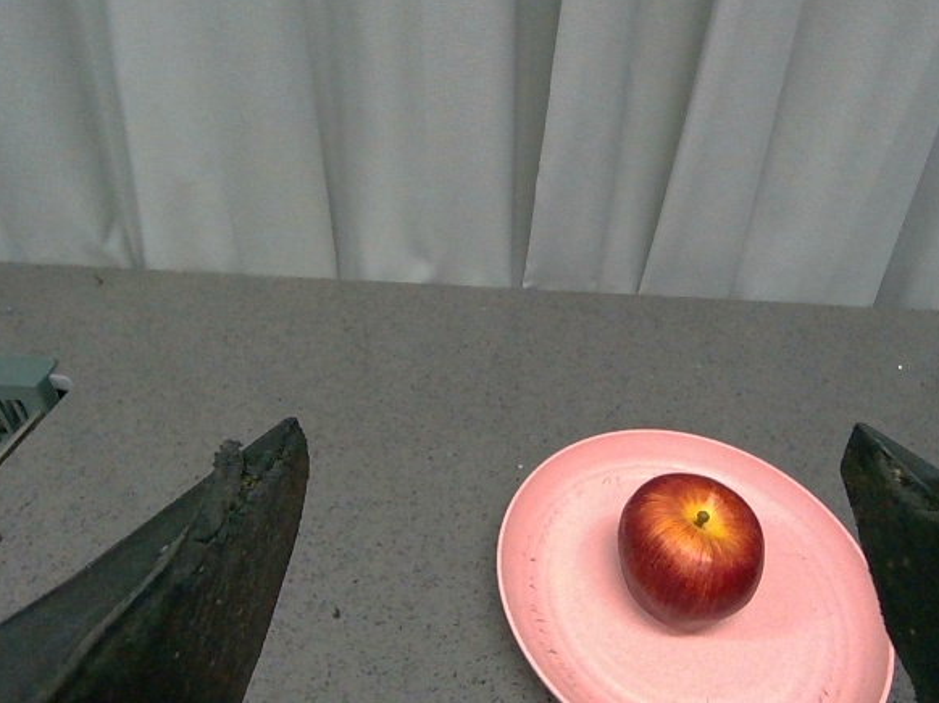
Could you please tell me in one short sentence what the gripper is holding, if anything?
The gripper isn't holding anything.
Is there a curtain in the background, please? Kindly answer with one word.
Yes
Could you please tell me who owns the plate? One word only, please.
Unknown
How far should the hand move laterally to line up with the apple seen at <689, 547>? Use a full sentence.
The side offset from the fingertips to the apple seen at <689, 547> works out to 8.4 cm to the right.
